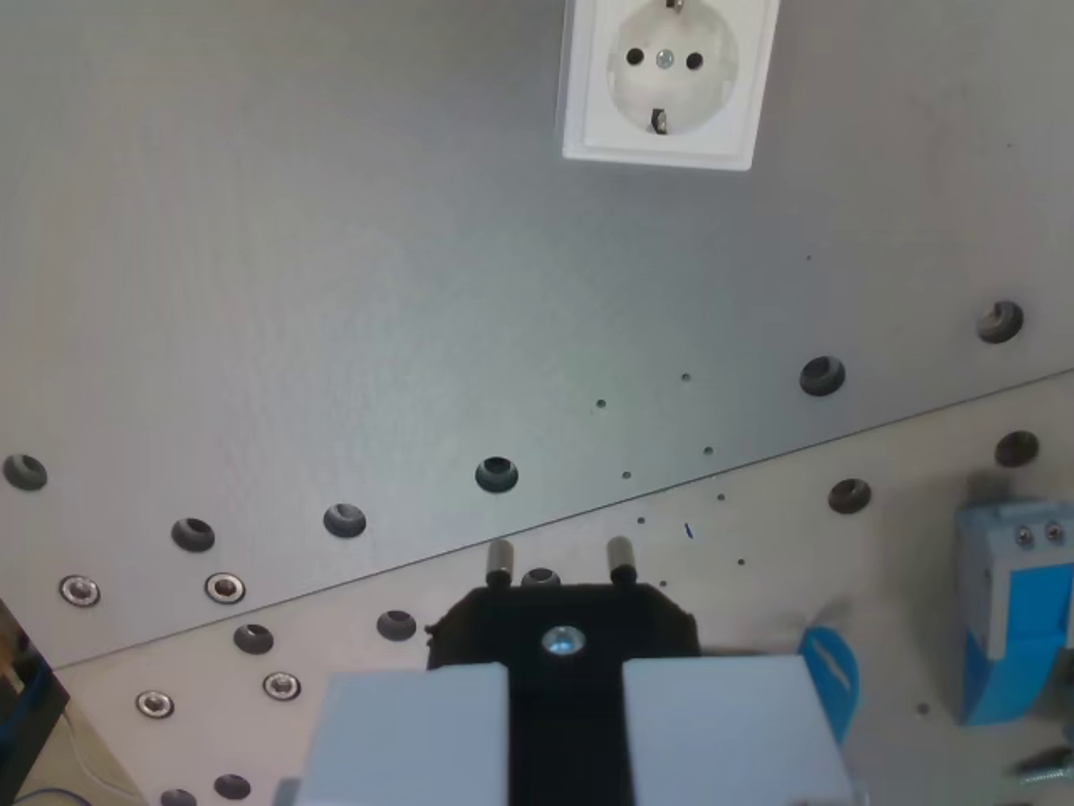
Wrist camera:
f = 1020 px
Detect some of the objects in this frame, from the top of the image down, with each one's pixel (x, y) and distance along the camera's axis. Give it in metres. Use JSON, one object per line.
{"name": "white power socket", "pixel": [672, 83], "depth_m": 0.327}
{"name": "blue and grey terminal block", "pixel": [1016, 560], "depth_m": 0.409}
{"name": "metal screw", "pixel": [225, 588], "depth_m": 0.461}
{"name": "metal screw", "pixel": [79, 591], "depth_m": 0.461}
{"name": "blue plastic loop", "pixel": [831, 664], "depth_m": 0.457}
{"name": "metal screw", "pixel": [281, 685], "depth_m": 0.487}
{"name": "metal screw", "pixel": [153, 704], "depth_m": 0.493}

